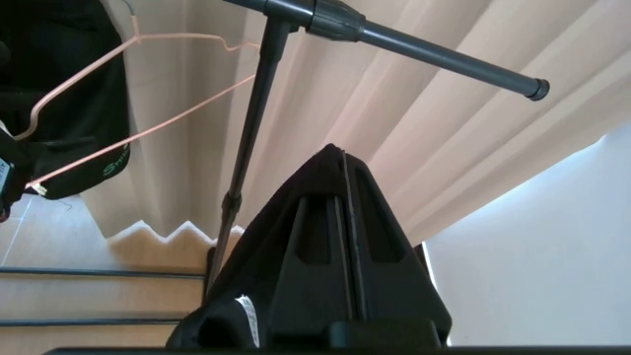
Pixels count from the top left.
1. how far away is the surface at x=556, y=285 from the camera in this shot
37.2 inches
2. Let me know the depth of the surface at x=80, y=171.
23.7 inches
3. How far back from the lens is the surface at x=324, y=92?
27.6 inches
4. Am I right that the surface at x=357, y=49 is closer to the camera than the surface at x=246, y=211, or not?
Yes
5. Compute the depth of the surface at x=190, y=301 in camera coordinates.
46.1 inches
